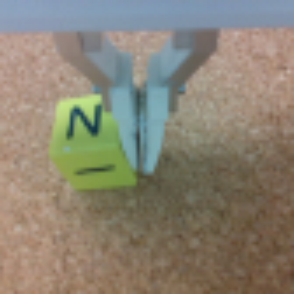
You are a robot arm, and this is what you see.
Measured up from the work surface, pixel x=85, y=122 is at 0.04 meters.
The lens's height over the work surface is 0.16 meters.
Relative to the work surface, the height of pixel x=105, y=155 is 0.03 meters.
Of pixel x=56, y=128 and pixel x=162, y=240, pixel x=162, y=240 is lower.
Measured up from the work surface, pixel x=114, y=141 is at 0.03 meters.
